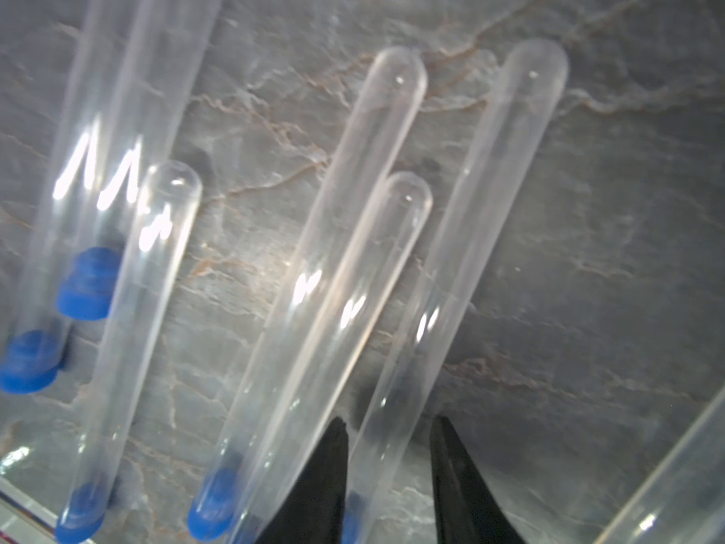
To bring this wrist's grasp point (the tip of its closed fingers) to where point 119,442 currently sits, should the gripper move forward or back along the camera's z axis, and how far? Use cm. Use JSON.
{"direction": "forward", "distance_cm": 3.9}

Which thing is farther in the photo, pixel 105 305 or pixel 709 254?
pixel 105 305

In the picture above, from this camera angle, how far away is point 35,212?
11.9 cm

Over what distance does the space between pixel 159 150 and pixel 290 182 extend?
4.4 centimetres

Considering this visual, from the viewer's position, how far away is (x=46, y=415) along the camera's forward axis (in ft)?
0.480

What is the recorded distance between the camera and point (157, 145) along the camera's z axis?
99 millimetres

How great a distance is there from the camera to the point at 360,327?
9.5 centimetres

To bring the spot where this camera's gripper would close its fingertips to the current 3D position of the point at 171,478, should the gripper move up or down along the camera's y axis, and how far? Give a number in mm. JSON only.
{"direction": "down", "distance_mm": 31}

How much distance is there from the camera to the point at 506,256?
7.9 cm

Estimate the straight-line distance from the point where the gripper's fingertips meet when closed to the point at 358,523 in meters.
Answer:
0.043

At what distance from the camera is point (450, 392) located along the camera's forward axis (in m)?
0.092

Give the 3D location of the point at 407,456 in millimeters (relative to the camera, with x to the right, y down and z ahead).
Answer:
(15, 57, 102)

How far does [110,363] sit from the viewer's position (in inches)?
4.96

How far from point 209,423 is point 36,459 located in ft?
0.339

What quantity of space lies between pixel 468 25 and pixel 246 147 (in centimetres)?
6.6

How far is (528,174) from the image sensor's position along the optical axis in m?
0.073

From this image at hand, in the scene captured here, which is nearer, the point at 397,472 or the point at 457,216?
the point at 457,216

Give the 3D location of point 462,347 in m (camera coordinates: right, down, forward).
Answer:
(0.030, 0.021, 0.088)

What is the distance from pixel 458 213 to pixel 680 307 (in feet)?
0.196

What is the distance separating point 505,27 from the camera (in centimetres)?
6.7

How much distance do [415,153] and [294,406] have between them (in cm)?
8.7

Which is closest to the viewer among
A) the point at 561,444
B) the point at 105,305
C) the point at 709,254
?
the point at 709,254

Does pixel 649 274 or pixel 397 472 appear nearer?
pixel 649 274

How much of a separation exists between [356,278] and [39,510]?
0.696 feet

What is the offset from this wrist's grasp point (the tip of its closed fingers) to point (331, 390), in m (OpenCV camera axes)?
(-0.018, -0.012, 0.007)

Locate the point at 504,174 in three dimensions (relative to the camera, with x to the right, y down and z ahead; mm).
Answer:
(36, -23, 74)

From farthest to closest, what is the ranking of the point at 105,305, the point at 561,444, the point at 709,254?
1. the point at 105,305
2. the point at 561,444
3. the point at 709,254
